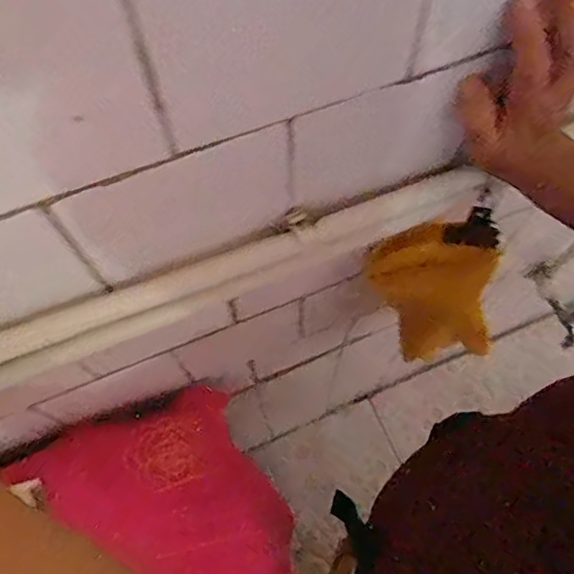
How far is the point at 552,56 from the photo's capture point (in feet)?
1.129

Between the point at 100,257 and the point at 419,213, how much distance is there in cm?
26.3

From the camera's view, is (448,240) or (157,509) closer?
(448,240)

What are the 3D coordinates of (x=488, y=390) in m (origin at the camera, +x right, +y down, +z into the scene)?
(0.553, 0.285, 1.546)

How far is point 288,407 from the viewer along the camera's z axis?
149.0cm

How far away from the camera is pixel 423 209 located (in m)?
0.477

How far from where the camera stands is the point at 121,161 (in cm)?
31.8

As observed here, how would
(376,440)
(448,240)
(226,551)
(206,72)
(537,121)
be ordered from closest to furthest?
(206,72) < (537,121) < (448,240) < (226,551) < (376,440)

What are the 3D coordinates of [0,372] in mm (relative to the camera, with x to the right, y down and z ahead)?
(-210, 63, 412)

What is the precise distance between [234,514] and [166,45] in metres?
0.538

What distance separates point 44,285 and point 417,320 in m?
0.414

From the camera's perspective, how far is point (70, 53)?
244 mm

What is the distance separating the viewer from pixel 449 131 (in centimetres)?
40.7

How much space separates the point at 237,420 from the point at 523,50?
1.265m

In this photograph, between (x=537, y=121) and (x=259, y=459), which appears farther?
(x=259, y=459)

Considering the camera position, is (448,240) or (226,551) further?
(226,551)

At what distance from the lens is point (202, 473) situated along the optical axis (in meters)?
0.660

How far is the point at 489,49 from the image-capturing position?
34.7 cm

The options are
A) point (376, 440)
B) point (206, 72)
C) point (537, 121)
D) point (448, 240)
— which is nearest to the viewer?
point (206, 72)

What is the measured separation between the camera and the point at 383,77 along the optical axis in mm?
346

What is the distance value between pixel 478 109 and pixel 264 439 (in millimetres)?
1228

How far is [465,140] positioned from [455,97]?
40mm

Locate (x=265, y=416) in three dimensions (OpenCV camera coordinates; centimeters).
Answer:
(-5.8, 34.3, 149.2)
